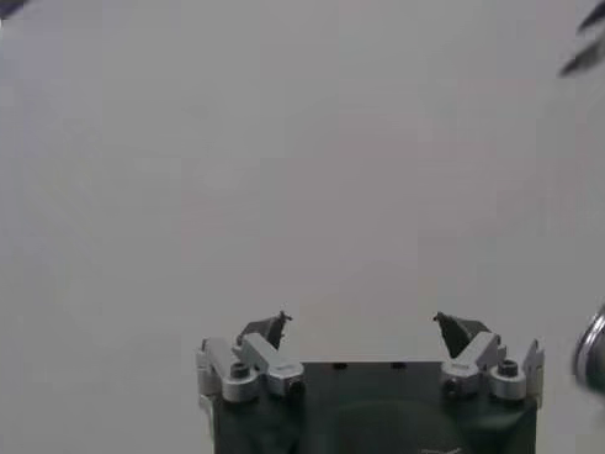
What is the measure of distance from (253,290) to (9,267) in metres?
0.41

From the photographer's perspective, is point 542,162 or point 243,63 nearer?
point 542,162

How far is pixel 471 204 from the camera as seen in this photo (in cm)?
61.4

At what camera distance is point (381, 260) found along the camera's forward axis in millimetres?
620

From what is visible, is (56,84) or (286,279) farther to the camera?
(56,84)

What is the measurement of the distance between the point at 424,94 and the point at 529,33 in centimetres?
21.2

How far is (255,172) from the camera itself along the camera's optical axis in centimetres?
67.1

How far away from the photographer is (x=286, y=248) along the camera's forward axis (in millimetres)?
644

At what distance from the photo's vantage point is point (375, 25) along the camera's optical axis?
0.69 metres

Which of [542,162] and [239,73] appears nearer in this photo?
[542,162]

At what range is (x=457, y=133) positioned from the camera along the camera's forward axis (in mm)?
636

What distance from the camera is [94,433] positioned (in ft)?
2.11

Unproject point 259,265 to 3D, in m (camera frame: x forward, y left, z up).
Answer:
(0.646, 0.066, -0.061)

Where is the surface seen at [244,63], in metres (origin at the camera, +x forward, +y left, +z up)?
(0.710, 0.098, 0.281)

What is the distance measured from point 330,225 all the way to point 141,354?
0.36 metres

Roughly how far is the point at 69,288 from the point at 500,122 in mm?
746

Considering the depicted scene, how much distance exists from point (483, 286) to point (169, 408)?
20.15 inches

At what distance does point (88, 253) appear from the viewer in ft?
2.27

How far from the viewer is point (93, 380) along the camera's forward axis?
0.66 meters

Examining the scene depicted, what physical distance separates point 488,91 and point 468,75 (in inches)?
1.67

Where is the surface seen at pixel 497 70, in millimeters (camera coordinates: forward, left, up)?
(645, -324, 260)
